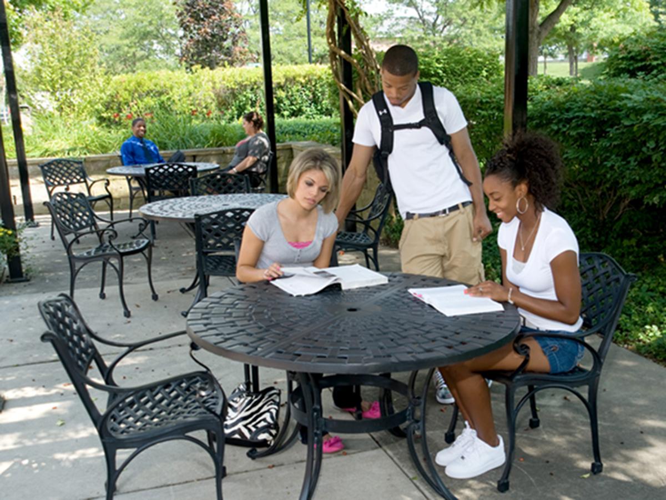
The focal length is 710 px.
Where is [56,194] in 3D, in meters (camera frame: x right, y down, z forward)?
(-2.35, -0.48, 6.06)

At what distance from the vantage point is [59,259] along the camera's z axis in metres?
7.75

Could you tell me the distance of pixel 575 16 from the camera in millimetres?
30141

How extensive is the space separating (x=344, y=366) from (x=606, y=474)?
146cm

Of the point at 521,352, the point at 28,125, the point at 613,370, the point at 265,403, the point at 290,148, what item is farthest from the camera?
the point at 28,125

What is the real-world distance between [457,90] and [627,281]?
5755 millimetres

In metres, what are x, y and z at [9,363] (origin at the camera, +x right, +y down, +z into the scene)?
(-2.08, 0.73, 4.56)

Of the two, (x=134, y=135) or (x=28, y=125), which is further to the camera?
(x=28, y=125)

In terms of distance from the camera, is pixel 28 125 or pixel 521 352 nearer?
pixel 521 352

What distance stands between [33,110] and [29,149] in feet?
8.62

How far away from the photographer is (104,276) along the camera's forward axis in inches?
231

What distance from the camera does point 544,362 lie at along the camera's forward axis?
2.97 m

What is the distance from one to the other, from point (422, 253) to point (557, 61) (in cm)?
7800

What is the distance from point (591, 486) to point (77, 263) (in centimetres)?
565

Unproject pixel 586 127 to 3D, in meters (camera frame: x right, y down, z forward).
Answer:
(2.00, -0.97, 5.62)

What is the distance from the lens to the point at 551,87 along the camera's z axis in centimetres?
856

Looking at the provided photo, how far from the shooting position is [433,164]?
3.78m

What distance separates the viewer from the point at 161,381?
284 cm

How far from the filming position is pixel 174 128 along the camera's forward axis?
1262 centimetres

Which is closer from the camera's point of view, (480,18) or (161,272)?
(161,272)

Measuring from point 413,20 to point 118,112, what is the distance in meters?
34.1

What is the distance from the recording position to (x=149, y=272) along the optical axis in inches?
232

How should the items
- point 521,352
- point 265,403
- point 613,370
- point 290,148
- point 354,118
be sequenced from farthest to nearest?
point 290,148 → point 354,118 → point 613,370 → point 265,403 → point 521,352
